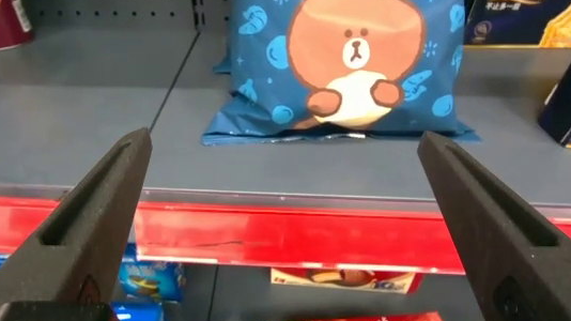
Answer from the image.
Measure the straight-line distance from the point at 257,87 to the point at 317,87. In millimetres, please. Roughly 43 mm.
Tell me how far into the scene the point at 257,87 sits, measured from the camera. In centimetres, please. That's 25.3 cm.
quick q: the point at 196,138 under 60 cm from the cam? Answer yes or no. Yes.
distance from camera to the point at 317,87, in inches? 9.9 in from the camera.
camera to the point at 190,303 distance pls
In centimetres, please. 60.8 cm.
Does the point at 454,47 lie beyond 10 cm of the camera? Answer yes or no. Yes.
